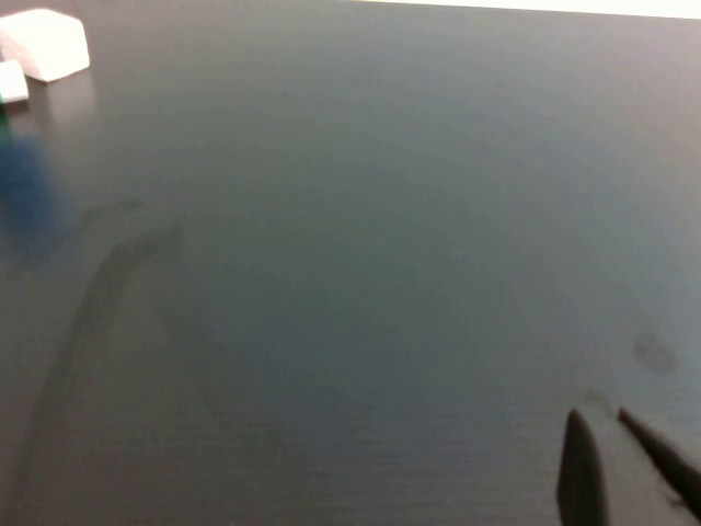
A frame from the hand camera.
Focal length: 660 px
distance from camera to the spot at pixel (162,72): 32.9 centimeters.
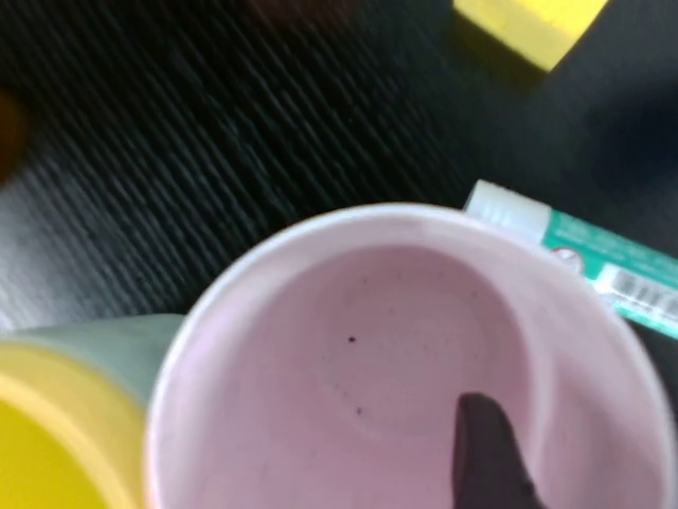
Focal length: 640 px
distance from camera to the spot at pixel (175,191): 19.6 centimeters.
